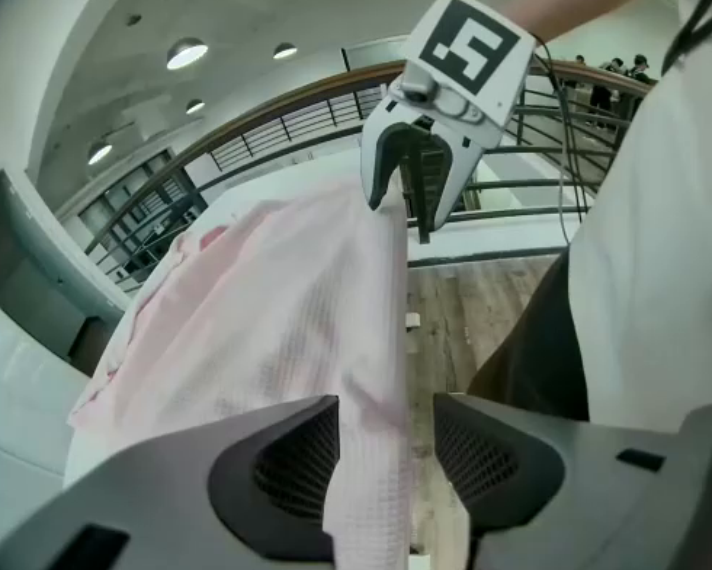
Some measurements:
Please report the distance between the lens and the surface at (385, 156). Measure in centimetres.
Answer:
20.3 cm.
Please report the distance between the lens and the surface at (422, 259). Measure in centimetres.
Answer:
127.8 cm.
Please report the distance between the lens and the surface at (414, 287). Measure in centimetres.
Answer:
121.5 cm.
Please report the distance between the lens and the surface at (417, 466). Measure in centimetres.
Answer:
71.9 cm.
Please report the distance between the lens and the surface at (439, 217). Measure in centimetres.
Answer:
20.8 cm.
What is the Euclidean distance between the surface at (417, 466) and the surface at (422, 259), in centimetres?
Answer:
108.3 cm.
